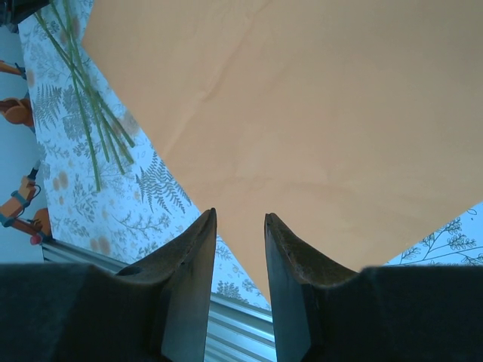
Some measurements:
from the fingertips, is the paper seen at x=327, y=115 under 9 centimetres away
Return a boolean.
false
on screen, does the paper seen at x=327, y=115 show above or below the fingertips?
above
